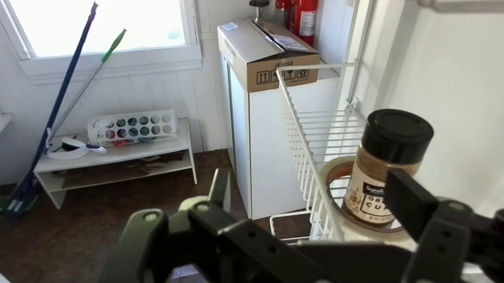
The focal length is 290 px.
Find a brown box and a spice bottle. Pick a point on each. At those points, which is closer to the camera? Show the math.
Brown box: at (260, 47), depth: about 95.5 cm
Spice bottle: at (398, 134), depth: about 18.9 cm
Comparison: 18.9 < 95.5
Closer to the camera: spice bottle
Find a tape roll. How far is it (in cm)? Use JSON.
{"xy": [336, 169], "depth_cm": 28.7}
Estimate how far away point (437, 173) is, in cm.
27.7
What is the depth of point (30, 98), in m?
1.466
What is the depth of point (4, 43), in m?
1.288
